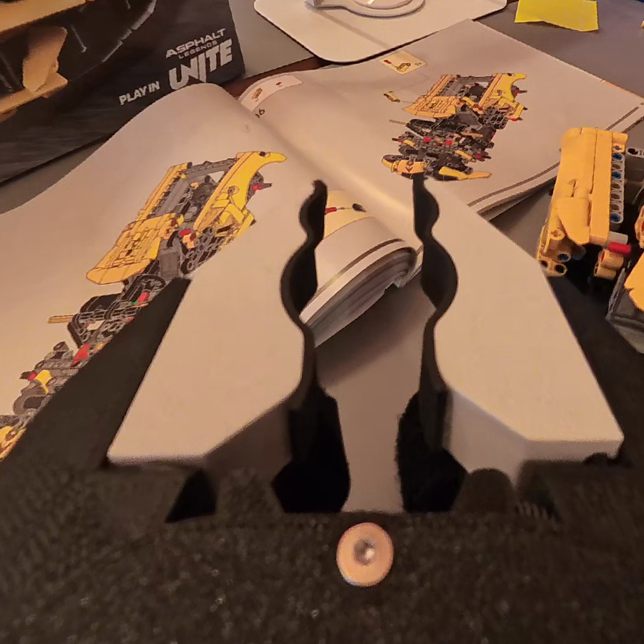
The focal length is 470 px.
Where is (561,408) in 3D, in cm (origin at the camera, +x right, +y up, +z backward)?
(3.6, -1.2, -6.9)

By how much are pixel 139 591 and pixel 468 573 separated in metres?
0.033

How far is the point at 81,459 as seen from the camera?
7.2 centimetres

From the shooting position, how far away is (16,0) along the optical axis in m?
0.246

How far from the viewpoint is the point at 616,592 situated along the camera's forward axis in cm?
5.0

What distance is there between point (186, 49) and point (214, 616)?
0.357 m

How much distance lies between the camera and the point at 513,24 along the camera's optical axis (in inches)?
15.25

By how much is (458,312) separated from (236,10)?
48.0 cm

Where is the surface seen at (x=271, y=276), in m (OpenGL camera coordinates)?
(-0.009, 0.010, -0.096)

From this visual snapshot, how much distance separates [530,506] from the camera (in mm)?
68

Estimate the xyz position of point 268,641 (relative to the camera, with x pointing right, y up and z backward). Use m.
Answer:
(-0.004, -0.028, -0.052)

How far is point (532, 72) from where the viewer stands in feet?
1.111

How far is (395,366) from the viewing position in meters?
0.225

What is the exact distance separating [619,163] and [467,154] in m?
0.090

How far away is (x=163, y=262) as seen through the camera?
0.246m

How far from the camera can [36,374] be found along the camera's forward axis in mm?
238
